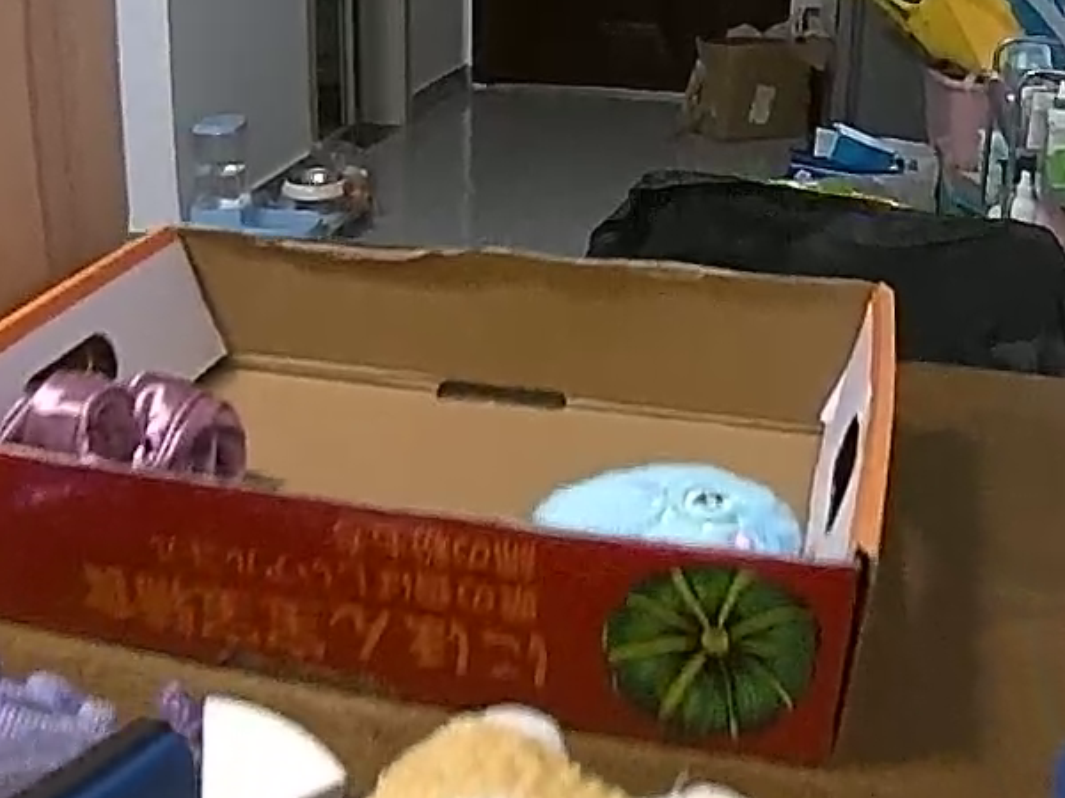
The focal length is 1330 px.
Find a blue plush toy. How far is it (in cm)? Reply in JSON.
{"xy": [712, 508], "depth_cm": 42.3}
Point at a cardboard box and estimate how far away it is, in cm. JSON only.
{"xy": [416, 403], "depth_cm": 57.7}
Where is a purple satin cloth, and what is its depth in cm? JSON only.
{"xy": [149, 419], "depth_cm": 45.9}
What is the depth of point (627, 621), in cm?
35.5
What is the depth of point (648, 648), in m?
0.358
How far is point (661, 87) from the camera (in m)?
4.844
